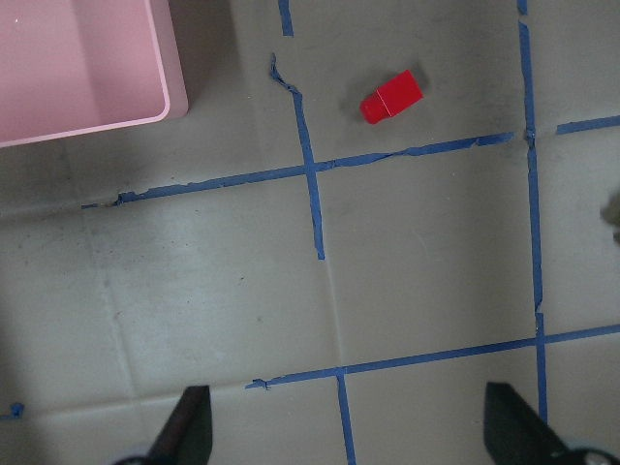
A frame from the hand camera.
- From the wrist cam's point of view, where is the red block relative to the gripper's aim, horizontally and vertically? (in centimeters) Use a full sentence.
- To aim the arm at the red block, jog it 6.6 centimeters right and 15.9 centimeters up.
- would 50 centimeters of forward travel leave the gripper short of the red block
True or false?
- false
